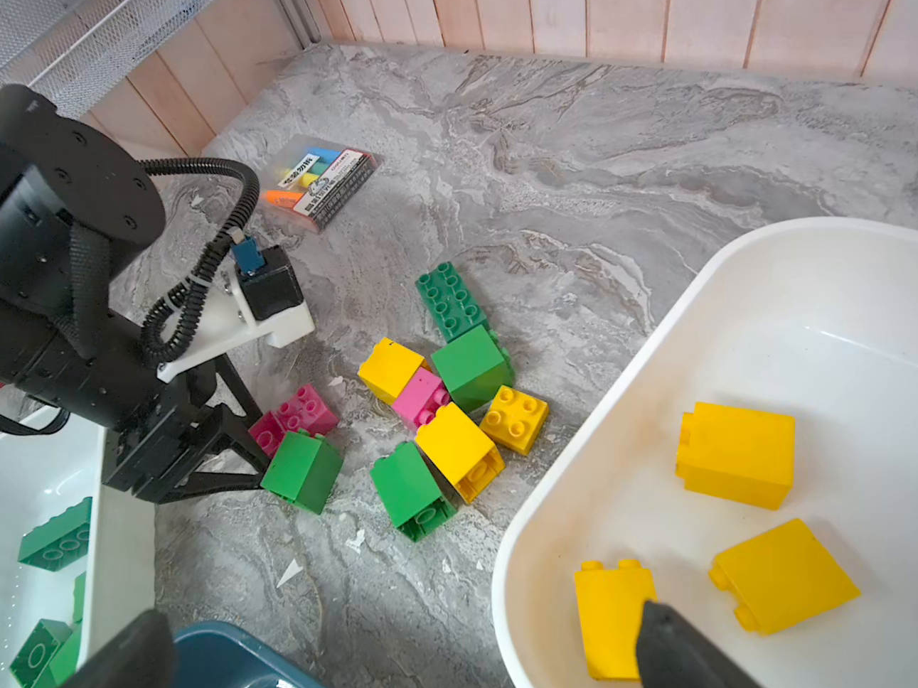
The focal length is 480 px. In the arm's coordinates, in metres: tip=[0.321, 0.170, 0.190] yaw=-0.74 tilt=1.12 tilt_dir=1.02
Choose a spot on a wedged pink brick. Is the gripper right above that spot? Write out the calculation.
Wedged pink brick: at (425, 396)
Where the gripper would land: (503, 675)
Gap right in the image ~ -0.036 m
Gap up in the image ~ 0.142 m
Image right, in the arm's axes = (cos(yaw), sin(yaw)) = (cos(-0.74), sin(-0.74)) = (0.738, -0.674)
Image up, in the arm's axes = (-sin(yaw), cos(yaw)) = (0.674, 0.738)
Move = gap right * image right + gap up * image up = -0.036 * (0.738, -0.674) + 0.142 * (0.674, 0.738) = (0.069, 0.129) m
Target = tip + move = (0.321, 0.170) + (0.069, 0.129) = (0.390, 0.299) m
Distance to move = sqrt(0.069**2 + 0.129**2) = 0.146 m
Lined up (within 0.02 m)? 0.146 >= 0.02, so no
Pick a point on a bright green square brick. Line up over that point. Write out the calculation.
Bright green square brick: at (306, 464)
Where the gripper would land: (503, 675)
Gap right in the image ~ -0.117 m
Gap up in the image ~ 0.114 m
Image right, in the arm's axes = (cos(yaw), sin(yaw)) = (cos(-0.74), sin(-0.74)) = (0.738, -0.674)
Image up, in the arm's axes = (-sin(yaw), cos(yaw)) = (0.674, 0.738)
Move = gap right * image right + gap up * image up = -0.117 * (0.738, -0.674) + 0.114 * (0.674, 0.738) = (-0.010, 0.163) m
Target = tip + move = (0.321, 0.170) + (-0.010, 0.163) = (0.311, 0.333) m
Distance to move = sqrt((-0.010)**2 + 0.163**2) = 0.163 m
Lined up to begin with (within 0.02 m)? 0.163 >= 0.02, so no
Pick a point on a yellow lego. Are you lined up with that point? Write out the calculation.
Yellow lego: at (785, 579)
Where the gripper would land: (503, 675)
Gap right in the image ~ 0.115 m
Gap up in the image ~ 0.032 m
Image right, in the arm's axes = (cos(yaw), sin(yaw)) = (cos(-0.74), sin(-0.74)) = (0.738, -0.674)
Image up, in the arm's axes = (-sin(yaw), cos(yaw)) = (0.674, 0.738)
Move = gap right * image right + gap up * image up = 0.115 * (0.738, -0.674) + 0.032 * (0.674, 0.738) = (0.106, -0.054) m
Target = tip + move = (0.321, 0.170) + (0.106, -0.054) = (0.427, 0.116) m
Distance to move = sqrt(0.106**2 + (-0.054)**2) = 0.119 m
Lined up (within 0.02 m)? 0.119 >= 0.02, so no
